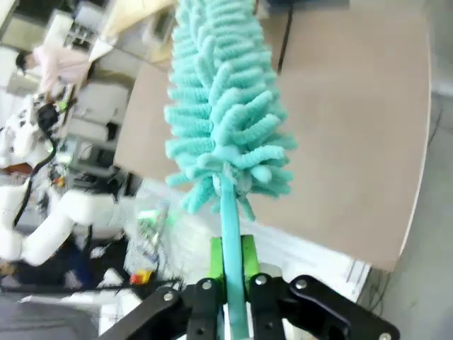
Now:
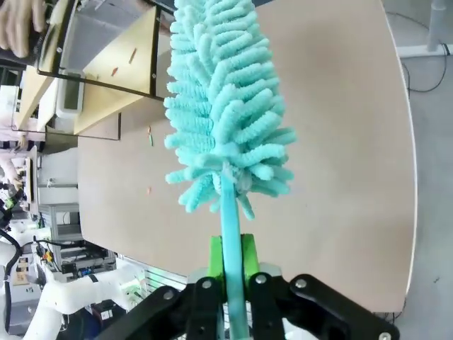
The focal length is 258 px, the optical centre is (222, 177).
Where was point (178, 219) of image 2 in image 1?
hidden
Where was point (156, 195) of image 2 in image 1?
hidden
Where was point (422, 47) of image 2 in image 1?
out of view
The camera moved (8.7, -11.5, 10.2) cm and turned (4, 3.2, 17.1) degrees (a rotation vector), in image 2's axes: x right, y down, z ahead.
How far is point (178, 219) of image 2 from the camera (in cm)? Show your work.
Match in image 1: hidden, so can't triangulate
Depth by eye: about 73.6 cm
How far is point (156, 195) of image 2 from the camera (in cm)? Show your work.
Match in image 1: hidden, so can't triangulate
Depth by eye: about 81.8 cm
